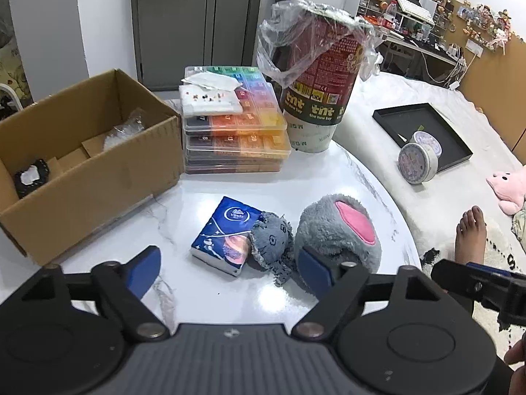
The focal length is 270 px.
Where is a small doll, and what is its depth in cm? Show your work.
Location: (270, 240)
Endpoints: (269, 211), (272, 274)
Span in the image = sqrt((272 - 269)**2 + (274 - 211)**2) = 63 px
True span ~ 6.5 cm
Depth = focal length * true span / span in the image = 270 * 6.5 / 63 = 27.9 cm
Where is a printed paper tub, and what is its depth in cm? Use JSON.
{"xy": [321, 84], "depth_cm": 31.4}
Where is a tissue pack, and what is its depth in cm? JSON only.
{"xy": [224, 233], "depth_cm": 26.4}
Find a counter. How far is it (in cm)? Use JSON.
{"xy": [263, 175], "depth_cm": 35.7}
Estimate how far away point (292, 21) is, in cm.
28.3
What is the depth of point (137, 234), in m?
0.281
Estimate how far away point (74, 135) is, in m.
0.336
